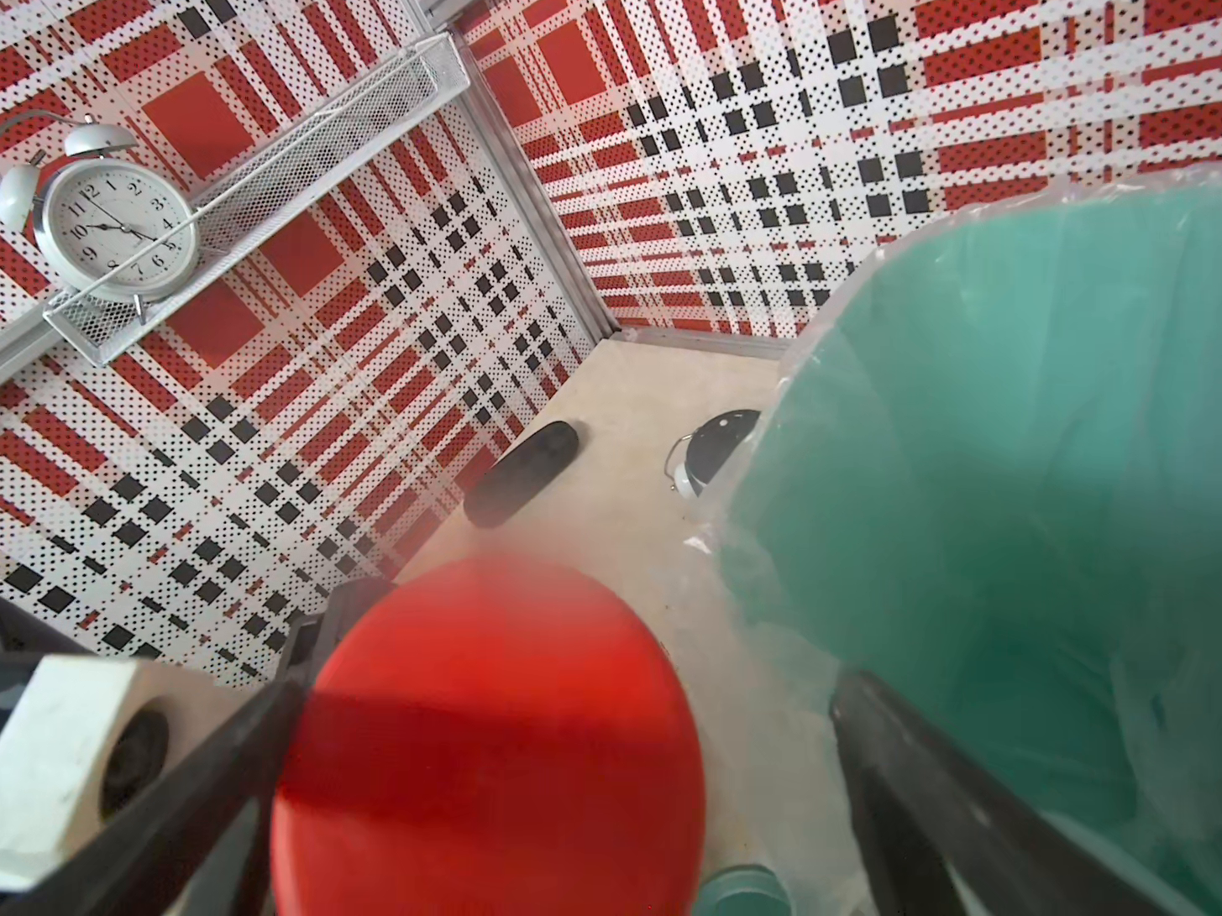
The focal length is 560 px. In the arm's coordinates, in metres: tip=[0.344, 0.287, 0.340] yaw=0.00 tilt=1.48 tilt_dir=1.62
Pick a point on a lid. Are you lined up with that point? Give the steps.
Lid: pixel (492, 736)
Where the gripper would land if lowered vertically: (566, 726)
Gap right in the image ≈ -0.004 m
Gap up in the image ≈ -0.009 m
Image right, in the arm's axes = (cos(yaw), sin(yaw)) = (cos(0.00), sin(0.00)) = (1.000, 0.000)
Image up, in the arm's axes = (-sin(yaw), cos(yaw)) = (0.000, 1.000)
Move = gap right × image right + gap up × image up = -0.004 × (1.000, 0.000) + (-0.009) × (0.000, 1.000) = (-0.004, -0.009) m
Target = tip + move = (0.344, 0.287) + (-0.004, -0.009) = (0.340, 0.278) m
Length of the move = √((-0.004)² + (-0.009)²) = 0.010 m
Lined up (within 0.02 m)? 0.010 < 0.02, so yes
